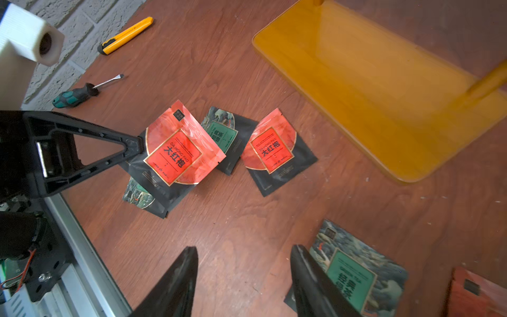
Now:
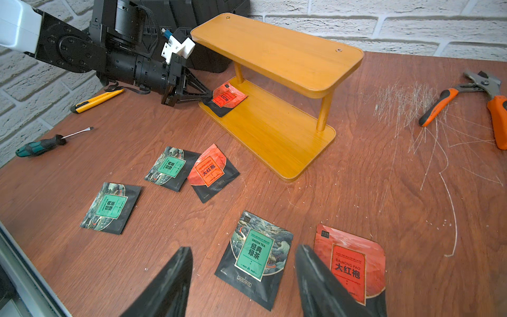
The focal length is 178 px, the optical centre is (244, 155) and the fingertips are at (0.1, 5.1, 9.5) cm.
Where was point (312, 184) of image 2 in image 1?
[448, 195]
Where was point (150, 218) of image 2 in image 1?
[197, 204]
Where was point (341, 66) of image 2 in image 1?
out of view
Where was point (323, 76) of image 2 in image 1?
out of view
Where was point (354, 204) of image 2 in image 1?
out of view
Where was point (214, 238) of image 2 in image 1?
[280, 249]
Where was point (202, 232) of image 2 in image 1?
[264, 236]
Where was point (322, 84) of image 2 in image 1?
out of view
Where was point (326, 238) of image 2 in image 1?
[474, 295]
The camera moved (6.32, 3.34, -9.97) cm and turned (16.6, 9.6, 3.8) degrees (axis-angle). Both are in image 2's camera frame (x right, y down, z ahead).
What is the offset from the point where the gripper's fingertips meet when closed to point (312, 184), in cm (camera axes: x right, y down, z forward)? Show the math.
Match in image 1: (448, 195)
Lens distortion: small
With the camera's turn undone = (448, 195) rotated by (-16.6, -9.6, -3.8) degrees = (407, 230)
Shift in x = 407 - 312 = 95 px
Pixels from centre = 407 - 244 = 163 px
Depth = (focal length * move right - pixels from centre * move ahead) / shift = (178 * 6.32 - 163 * (-9.97)) / 95 = (1124.96 - (-1625.11)) / 95 = 2750.07 / 95 = 28.9 cm
Right of the camera: about 11.0 cm
Down from the camera: about 4.4 cm
From the fingertips = (right, down, depth) - fingertips = (11.0, 4.4, 28.9) - (0.1, 5.1, 9.5) = (10.9, -0.7, 19.4) cm
Between the fingers? no
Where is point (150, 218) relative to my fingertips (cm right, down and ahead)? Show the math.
Match in image 1: (197, 204)
Lens distortion: small
With the camera's turn undone = (197, 204) rotated by (-16.6, -9.6, -3.8) degrees = (160, 277)
Shift in y = 277 - 218 = 59 px
Pixels from centre = 277 - 155 = 122 px
Depth = (focal length * move down - pixels from centre * move ahead) / shift = (178 * 3.34 - 122 * (-9.97)) / 59 = (594.52 - (-1216.34)) / 59 = 1810.86 / 59 = 30.7 cm
Right of the camera: about -16.2 cm
Down from the camera: about 10.1 cm
From the fingertips = (right, down, depth) - fingertips = (-16.2, 10.1, 30.7) - (0.1, 5.1, 9.5) = (-16.3, 5.0, 21.2) cm
Between the fingers? no
